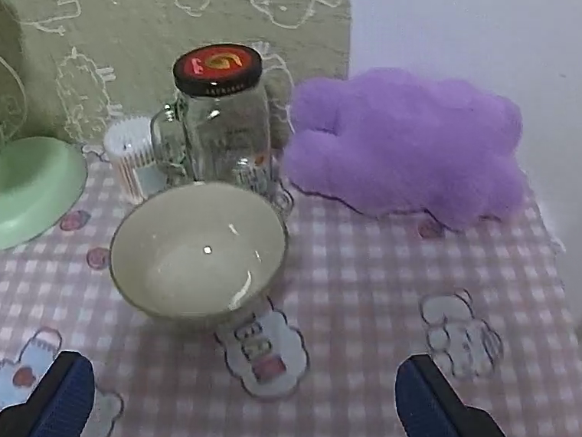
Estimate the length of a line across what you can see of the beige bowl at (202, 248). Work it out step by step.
True size ~ 10.8 cm
Edges: (160, 193), (235, 310)
Size in pixels = sqrt((235 - 160)**2 + (310 - 193)**2) = 139 px
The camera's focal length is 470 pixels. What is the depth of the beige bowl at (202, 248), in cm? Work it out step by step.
Distance = focal length * true size / size in pixels = 470 * 10.8 / 139 = 36.5 cm
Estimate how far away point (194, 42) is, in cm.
43.3
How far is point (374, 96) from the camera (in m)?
0.389
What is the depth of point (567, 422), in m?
0.271
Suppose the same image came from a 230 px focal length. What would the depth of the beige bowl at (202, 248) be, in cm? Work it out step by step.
Distance = focal length * true size / size in pixels = 230 * 10.8 / 139 = 17.9 cm
